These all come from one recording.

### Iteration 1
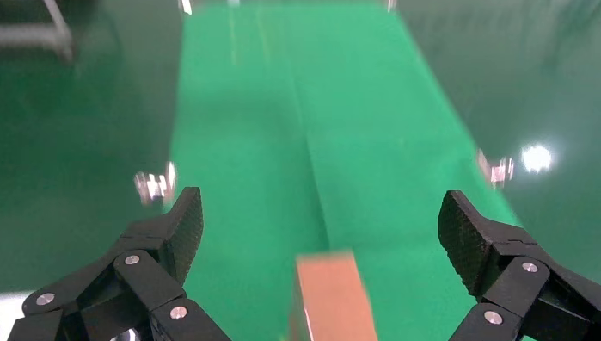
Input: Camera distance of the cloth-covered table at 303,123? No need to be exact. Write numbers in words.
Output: eighty-two centimetres
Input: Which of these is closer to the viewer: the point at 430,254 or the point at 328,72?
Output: the point at 430,254
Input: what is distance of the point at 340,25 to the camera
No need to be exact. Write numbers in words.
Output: one hundred eight centimetres

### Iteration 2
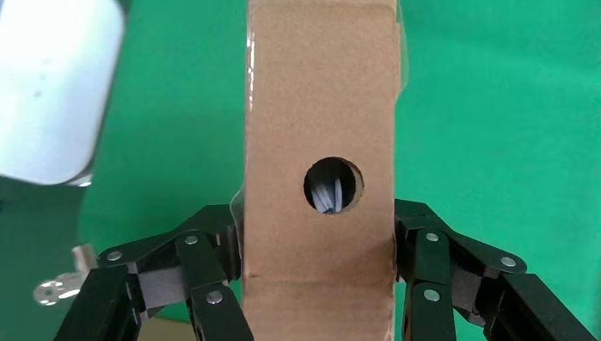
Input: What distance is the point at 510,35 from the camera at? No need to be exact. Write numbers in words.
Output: forty-three centimetres
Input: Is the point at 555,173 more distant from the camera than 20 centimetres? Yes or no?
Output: yes

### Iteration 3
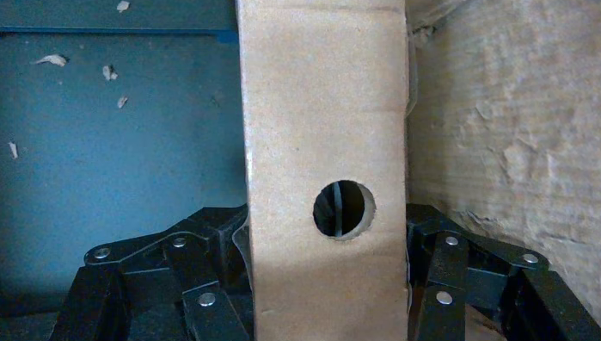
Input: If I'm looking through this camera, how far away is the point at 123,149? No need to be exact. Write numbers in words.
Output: twenty-eight centimetres
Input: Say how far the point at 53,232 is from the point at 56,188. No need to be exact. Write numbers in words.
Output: three centimetres
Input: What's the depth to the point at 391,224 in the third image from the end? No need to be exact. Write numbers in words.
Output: sixty-five centimetres
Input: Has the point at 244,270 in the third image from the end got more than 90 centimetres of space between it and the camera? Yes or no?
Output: no
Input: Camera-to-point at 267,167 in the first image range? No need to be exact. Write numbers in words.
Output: seventy-four centimetres
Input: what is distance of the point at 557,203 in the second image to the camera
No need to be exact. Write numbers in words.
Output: forty-two centimetres
